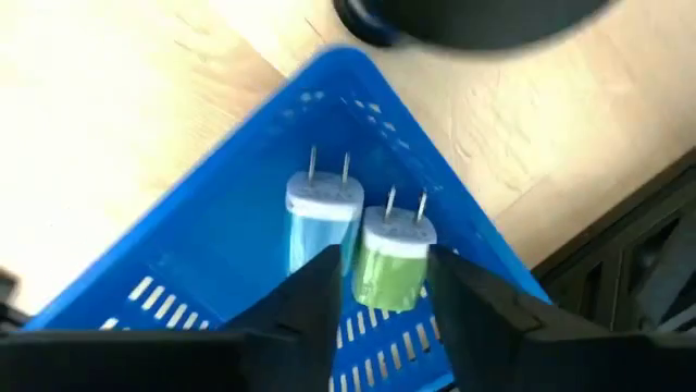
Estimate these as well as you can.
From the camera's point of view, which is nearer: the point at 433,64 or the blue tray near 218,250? the point at 433,64
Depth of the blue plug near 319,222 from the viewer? approx. 0.131 metres
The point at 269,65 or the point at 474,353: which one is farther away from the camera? the point at 269,65
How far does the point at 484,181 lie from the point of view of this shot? approx. 0.161 metres
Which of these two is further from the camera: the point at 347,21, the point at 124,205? the point at 124,205
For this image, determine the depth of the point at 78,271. approx. 0.179 metres
